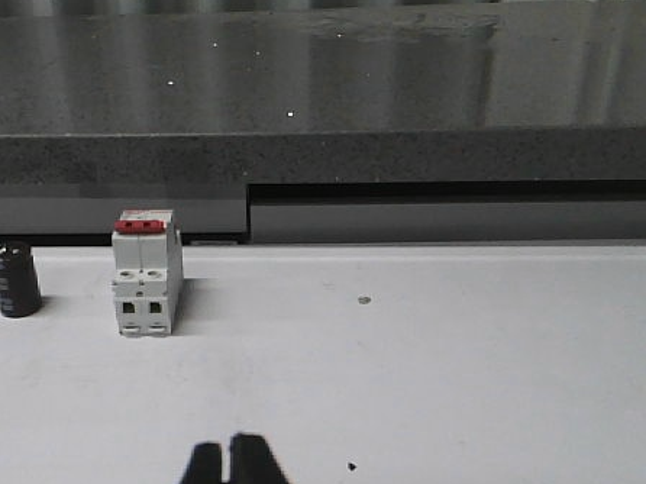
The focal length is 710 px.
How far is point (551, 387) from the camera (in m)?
0.406
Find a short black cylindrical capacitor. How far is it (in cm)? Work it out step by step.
Position in the image: (9, 258)
Opposite edges: (6, 242), (22, 317)
Apparent span = sqrt((22 - 6)^2 + (317 - 242)^2) = 77 px
True span ≈ 5.3 cm
Depth = focal length * true span / apparent span = 710 * 5.3 / 77 = 48.9 cm
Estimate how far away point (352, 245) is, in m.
0.575
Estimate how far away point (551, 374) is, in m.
0.417
